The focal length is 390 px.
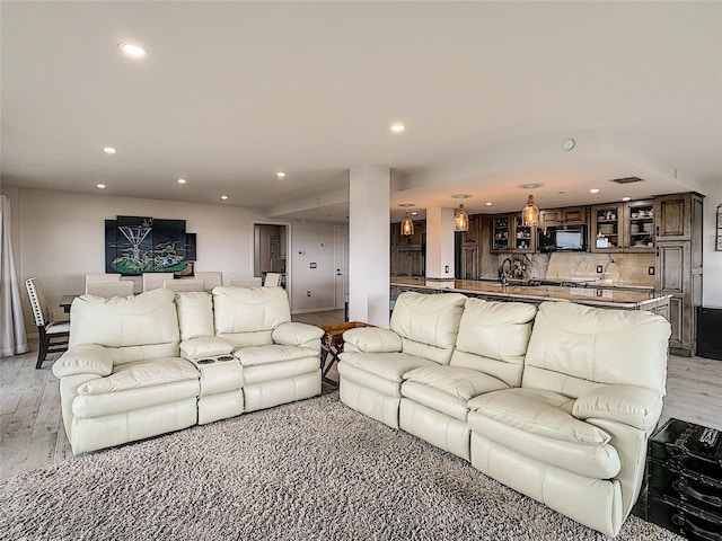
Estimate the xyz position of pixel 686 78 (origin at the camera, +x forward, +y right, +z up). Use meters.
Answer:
(2.43, 2.01, 1.19)

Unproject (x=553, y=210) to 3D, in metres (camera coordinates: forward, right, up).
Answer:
(7.34, 3.58, 1.12)

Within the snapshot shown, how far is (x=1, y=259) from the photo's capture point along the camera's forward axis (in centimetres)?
523

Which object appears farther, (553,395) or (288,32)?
(553,395)

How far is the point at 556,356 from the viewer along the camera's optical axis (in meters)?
2.56

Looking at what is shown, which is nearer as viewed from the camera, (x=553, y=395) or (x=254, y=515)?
(x=254, y=515)

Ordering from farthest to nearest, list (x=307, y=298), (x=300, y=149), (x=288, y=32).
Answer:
(x=307, y=298) → (x=300, y=149) → (x=288, y=32)

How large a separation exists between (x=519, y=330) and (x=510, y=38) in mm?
1848

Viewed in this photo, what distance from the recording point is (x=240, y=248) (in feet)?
28.6

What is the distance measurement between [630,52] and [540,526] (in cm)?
252

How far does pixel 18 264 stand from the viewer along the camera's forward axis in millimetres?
6445

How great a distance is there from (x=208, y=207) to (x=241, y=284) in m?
2.72

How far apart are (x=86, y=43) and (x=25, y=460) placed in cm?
260

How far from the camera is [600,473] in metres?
1.85

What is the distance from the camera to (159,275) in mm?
6008

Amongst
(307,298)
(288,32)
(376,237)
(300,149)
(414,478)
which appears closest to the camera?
(288,32)

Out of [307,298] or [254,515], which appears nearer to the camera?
[254,515]

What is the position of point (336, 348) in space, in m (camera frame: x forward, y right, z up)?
(4.10, -0.25, -0.82)

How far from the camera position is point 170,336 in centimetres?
347

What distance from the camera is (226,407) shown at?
312cm

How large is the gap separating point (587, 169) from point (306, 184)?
374 cm

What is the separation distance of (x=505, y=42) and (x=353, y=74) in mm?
882

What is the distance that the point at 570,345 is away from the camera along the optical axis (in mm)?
2512
